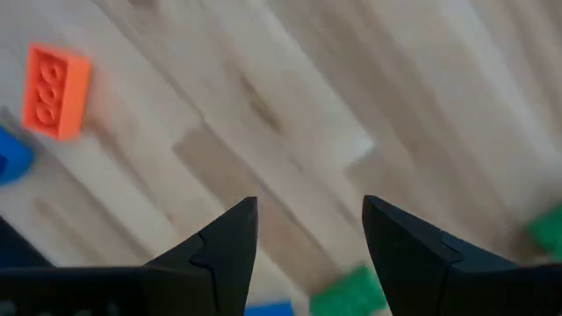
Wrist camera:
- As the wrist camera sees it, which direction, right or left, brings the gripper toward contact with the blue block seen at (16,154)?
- left
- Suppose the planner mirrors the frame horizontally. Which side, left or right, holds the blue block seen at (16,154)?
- right
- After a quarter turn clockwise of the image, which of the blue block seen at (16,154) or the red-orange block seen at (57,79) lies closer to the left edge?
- the blue block
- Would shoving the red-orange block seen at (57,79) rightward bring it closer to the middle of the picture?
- yes
